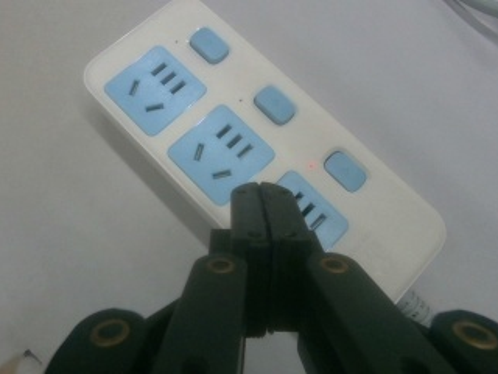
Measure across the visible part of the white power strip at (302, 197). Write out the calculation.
Actual span ≈ 16.3 cm
Opposite edges: (125, 36), (403, 290)
Apparent span = √((403 − 125)² + (290 − 36)²) = 377 px
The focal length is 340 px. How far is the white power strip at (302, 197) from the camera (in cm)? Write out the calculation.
Distance from the camera = focal length × actual span ÷ apparent span = 340 × 16.3 ÷ 377 = 14.7 cm
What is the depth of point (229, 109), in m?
0.149
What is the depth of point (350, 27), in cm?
19.7
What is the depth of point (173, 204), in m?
0.168
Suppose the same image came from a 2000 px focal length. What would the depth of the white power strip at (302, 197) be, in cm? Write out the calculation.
Distance from the camera = focal length × actual span ÷ apparent span = 2000 × 16.3 ÷ 377 = 86.5 cm
